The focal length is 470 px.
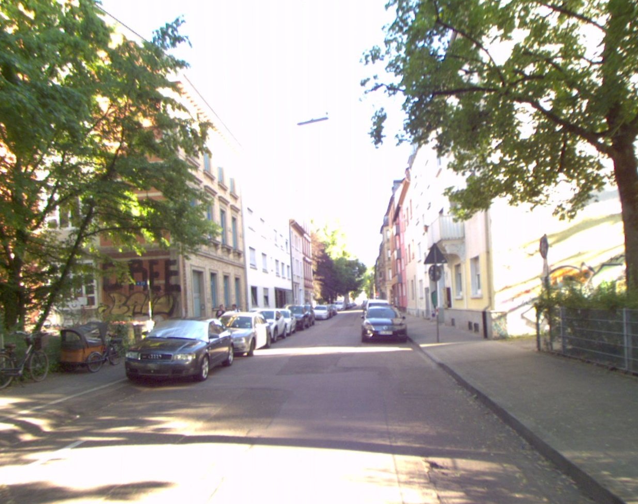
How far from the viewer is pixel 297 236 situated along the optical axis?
5712 cm

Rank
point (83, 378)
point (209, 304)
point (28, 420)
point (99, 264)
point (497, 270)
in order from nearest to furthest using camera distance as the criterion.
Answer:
point (28, 420) < point (83, 378) < point (497, 270) < point (99, 264) < point (209, 304)

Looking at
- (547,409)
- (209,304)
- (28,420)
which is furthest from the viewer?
(209,304)

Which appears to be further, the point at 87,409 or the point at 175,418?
the point at 87,409

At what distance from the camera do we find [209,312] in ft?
76.2

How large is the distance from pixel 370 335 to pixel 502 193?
8389mm

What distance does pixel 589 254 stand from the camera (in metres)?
15.1

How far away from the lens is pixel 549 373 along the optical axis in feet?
28.9

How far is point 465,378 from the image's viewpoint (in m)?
9.15

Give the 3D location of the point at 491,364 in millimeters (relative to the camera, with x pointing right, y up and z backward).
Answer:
(4021, -2620, -10528)

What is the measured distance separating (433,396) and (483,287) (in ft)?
30.7

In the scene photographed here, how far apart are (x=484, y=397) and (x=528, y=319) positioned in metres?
8.70

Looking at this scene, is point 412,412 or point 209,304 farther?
point 209,304

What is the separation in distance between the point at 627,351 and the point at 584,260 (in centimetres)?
855

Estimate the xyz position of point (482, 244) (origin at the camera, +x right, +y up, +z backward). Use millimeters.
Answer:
(5912, 230, -16853)

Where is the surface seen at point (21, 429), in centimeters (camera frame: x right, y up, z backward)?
(-457, -274, -720)

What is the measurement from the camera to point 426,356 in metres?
13.9

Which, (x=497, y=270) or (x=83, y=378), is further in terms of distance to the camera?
(x=497, y=270)

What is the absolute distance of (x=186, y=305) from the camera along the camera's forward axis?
2059 cm

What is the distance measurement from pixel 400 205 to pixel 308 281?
67.1ft

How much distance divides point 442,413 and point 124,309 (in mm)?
16982

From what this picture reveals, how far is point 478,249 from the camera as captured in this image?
1738 cm

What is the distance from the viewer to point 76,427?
755cm
